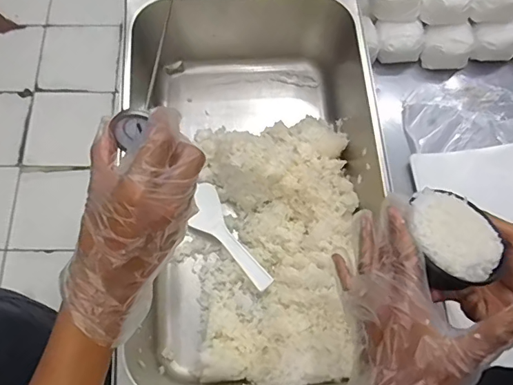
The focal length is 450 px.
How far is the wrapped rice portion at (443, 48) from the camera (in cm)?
73.1
